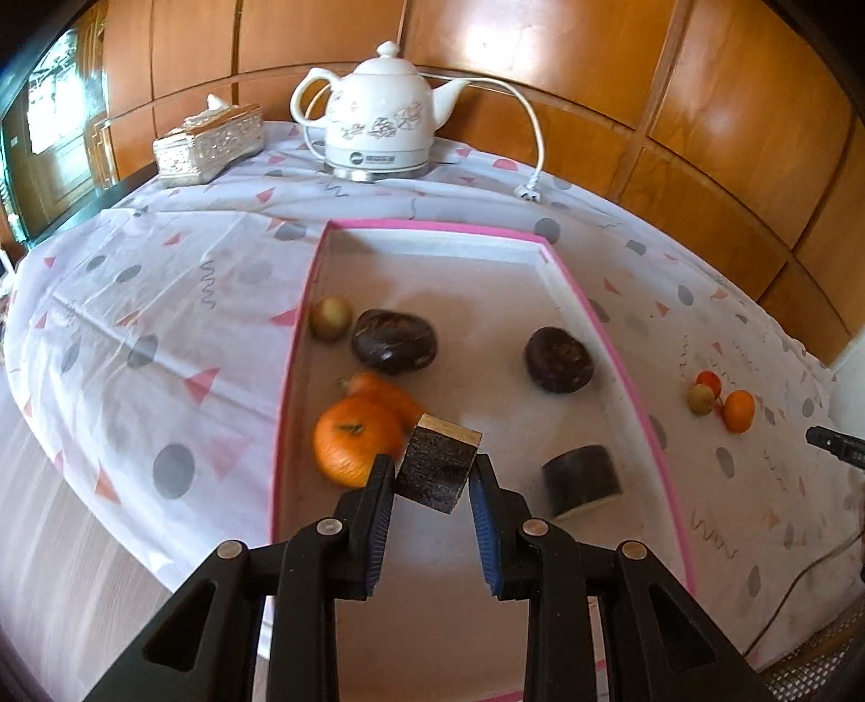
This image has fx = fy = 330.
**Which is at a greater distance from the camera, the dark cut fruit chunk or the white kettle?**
white kettle

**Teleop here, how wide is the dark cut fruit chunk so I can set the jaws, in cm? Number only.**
2.1

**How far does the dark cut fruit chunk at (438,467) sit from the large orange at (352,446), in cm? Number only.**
3.8

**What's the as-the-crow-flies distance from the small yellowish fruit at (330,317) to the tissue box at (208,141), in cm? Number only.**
42.8

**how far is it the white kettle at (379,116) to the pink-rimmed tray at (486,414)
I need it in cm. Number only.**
35.6

